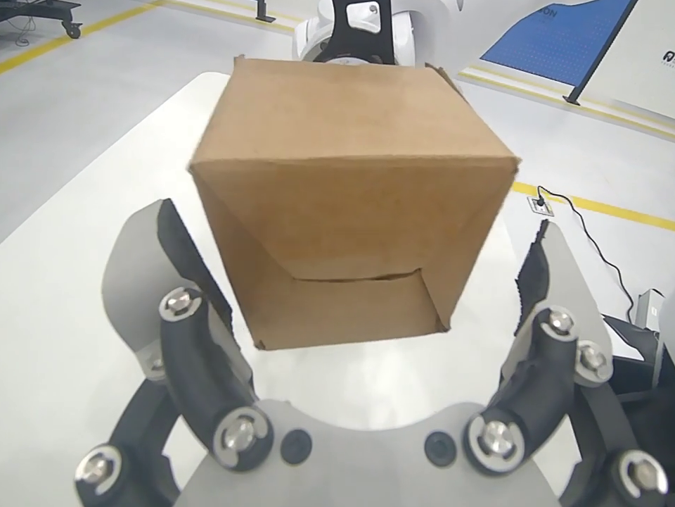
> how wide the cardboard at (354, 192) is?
8.1cm
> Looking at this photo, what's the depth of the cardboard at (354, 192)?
8.8cm
